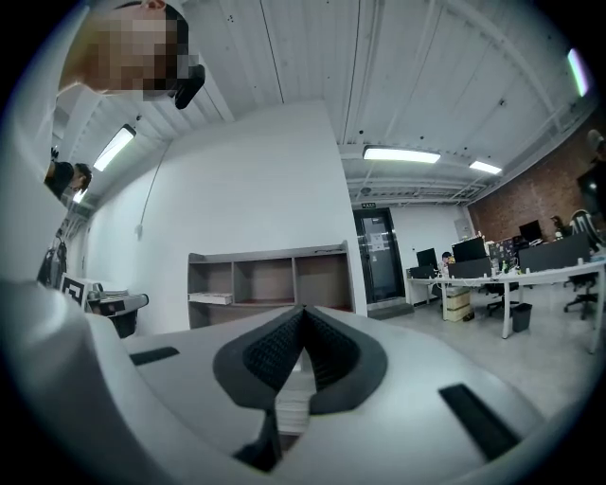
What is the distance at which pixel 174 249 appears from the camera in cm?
82.5

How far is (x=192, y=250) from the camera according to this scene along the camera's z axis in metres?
0.813

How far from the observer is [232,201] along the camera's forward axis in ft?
2.884

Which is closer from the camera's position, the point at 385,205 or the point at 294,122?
the point at 294,122

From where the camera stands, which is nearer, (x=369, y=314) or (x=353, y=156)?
(x=353, y=156)

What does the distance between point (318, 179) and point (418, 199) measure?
3.794 meters

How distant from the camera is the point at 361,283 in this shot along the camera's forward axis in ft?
2.333

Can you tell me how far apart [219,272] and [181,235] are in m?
0.460

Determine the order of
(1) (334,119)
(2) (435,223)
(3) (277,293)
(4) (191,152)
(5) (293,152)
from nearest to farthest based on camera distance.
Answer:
(3) (277,293) → (5) (293,152) → (4) (191,152) → (1) (334,119) → (2) (435,223)

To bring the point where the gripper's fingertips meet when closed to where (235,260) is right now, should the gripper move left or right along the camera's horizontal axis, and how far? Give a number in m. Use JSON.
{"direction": "left", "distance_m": 0.344}

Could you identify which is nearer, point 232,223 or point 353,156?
point 232,223

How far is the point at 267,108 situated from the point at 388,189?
3079 millimetres

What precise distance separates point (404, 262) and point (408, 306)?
1068 mm

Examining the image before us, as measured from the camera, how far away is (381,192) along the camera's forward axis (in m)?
3.106

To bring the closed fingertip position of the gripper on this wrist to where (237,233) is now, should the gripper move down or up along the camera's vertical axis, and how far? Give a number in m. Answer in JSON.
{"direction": "up", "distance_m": 0.084}

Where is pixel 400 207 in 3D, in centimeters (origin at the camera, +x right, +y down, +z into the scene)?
(259.5, -84.5, 347.5)

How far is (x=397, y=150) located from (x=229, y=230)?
190.5cm

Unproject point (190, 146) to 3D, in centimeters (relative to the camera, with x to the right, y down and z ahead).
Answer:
(-122.0, -97.8, 110.6)

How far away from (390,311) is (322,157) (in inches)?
131.86

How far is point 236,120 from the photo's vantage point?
1134 millimetres

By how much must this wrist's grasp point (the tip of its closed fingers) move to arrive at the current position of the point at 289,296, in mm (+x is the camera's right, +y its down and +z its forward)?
(-81, 252, 614)

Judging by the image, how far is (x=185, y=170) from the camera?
3.327ft

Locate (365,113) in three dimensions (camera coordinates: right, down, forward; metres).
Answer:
(0.725, -1.517, 1.316)

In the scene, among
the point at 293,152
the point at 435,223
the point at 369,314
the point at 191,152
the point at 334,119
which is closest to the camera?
the point at 293,152

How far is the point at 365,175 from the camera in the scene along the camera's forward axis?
2.436m

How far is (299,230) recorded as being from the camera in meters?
0.802

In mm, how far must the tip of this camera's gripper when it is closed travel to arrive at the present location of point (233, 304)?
654
